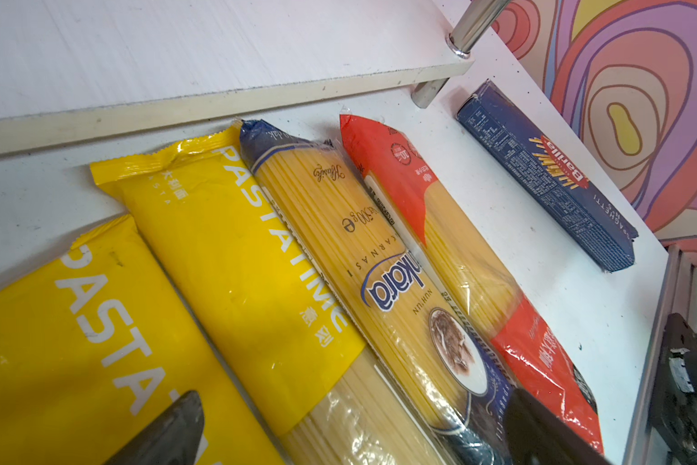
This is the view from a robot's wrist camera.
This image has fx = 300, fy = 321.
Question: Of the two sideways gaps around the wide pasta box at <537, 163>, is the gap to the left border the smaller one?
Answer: no

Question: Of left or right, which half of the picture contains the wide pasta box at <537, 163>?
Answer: right

